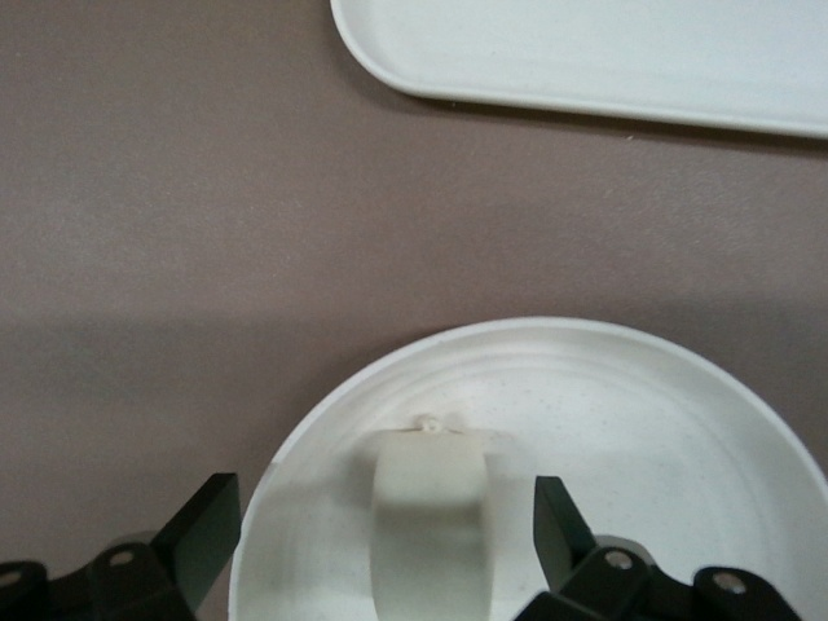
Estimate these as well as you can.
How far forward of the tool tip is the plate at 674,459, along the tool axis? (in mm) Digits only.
8
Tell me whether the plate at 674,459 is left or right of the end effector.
right
